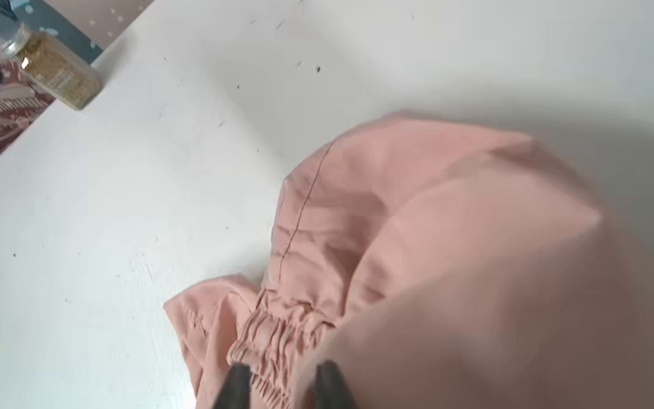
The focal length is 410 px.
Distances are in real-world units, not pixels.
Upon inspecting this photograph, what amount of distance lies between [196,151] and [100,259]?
139 mm

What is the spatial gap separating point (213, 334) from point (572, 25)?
32.2cm

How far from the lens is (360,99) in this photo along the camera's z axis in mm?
344

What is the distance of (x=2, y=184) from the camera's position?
1.725 feet

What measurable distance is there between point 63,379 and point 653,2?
1.752ft

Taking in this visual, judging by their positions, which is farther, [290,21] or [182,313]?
[290,21]

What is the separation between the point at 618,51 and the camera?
28.2 cm

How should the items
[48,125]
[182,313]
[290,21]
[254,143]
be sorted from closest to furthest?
[182,313], [254,143], [290,21], [48,125]

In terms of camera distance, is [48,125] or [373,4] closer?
[373,4]

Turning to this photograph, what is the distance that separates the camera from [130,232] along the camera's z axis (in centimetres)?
39.7

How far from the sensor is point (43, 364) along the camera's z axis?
38.1 cm

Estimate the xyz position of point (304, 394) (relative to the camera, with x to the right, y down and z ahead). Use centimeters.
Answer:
(-0.5, 3.6, 9.1)

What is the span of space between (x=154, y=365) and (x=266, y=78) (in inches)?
10.14

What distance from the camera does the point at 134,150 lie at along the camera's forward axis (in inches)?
17.32

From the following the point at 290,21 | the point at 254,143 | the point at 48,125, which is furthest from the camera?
the point at 48,125

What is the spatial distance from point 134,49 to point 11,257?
0.284m

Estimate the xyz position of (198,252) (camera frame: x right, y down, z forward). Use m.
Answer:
(-0.113, 0.038, 0.356)

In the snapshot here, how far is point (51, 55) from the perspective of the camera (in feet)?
1.478

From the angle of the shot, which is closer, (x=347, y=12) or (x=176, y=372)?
(x=176, y=372)

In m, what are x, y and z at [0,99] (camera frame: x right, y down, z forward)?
(-0.507, -0.151, 0.571)

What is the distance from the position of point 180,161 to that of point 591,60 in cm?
34.9

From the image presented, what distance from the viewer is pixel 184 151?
40.6 cm

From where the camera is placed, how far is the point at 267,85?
393 mm
